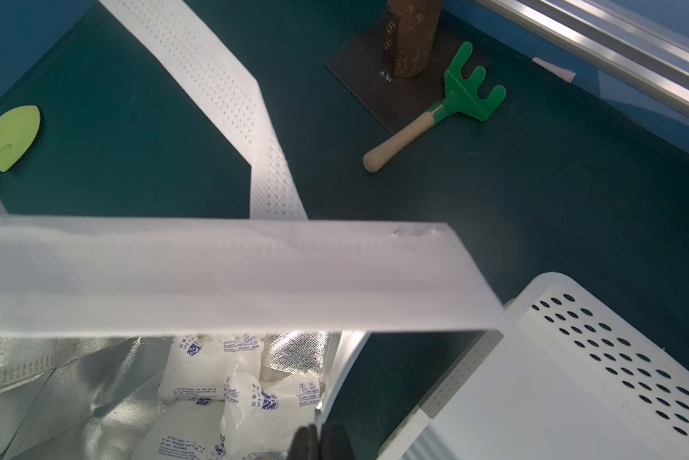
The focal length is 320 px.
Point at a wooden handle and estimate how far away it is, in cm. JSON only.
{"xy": [382, 153], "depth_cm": 35.4}
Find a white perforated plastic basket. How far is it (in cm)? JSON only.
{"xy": [570, 454], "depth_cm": 28.6}
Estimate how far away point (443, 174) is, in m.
0.361
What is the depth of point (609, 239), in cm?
32.4
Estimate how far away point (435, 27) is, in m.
0.331
